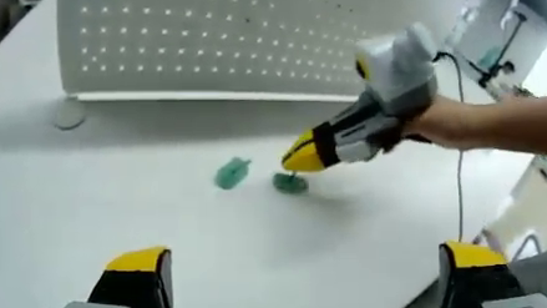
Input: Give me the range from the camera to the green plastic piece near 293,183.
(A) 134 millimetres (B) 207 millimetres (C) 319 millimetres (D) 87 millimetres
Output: (C)
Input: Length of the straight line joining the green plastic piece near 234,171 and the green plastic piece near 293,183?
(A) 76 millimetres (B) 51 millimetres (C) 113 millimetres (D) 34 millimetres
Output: (A)
